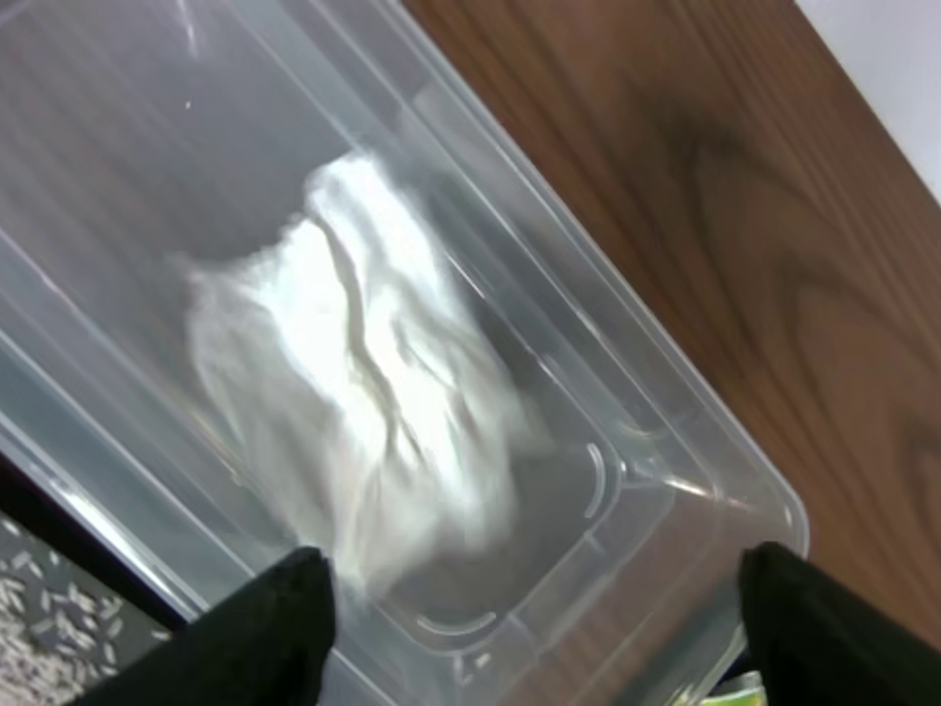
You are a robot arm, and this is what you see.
How broad is the crumpled tissue at (361, 383)?
Looks like 0.100 m.
